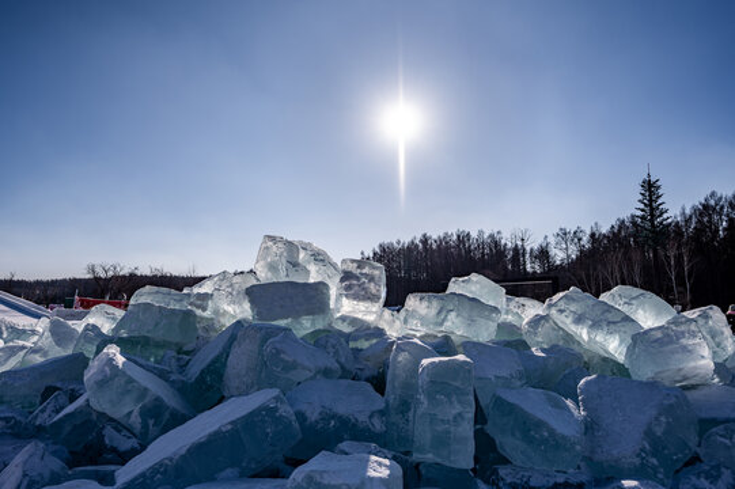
**Question:** depth of the large ice block located at 273,360
[m]
**Answer:** 2.75

